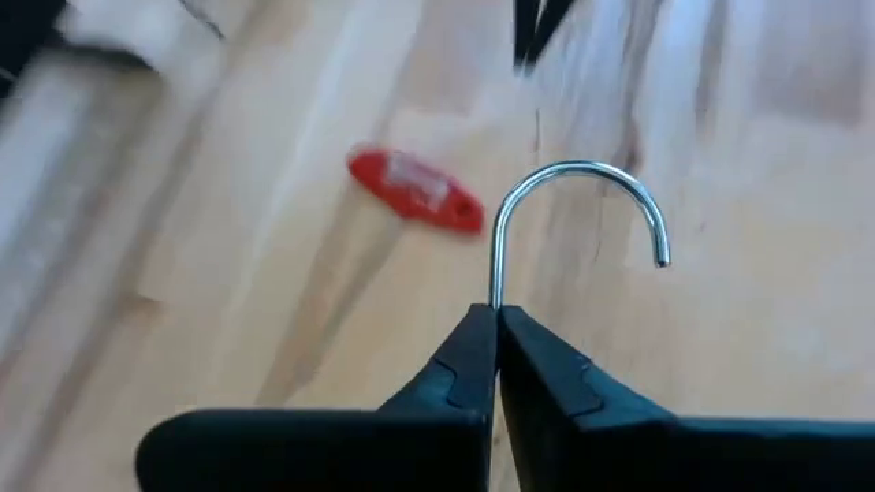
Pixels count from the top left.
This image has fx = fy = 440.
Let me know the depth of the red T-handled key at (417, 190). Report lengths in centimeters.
20.6

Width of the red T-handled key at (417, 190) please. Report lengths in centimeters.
2.6

